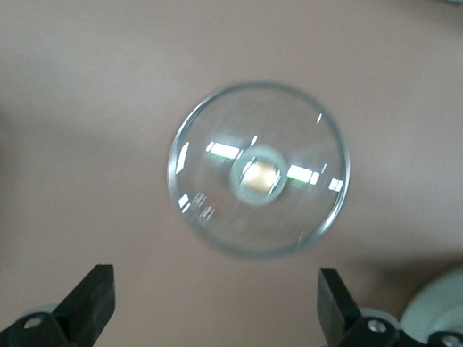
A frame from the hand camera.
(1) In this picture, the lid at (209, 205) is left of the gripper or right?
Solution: Left
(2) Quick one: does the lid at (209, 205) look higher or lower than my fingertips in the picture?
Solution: Higher
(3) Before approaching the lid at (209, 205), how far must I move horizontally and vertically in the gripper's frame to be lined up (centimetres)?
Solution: Left by 3.0 centimetres, then down by 3.3 centimetres
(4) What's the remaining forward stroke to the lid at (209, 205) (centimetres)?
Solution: 30.8 centimetres
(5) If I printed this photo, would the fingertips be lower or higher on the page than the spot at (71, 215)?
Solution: Lower
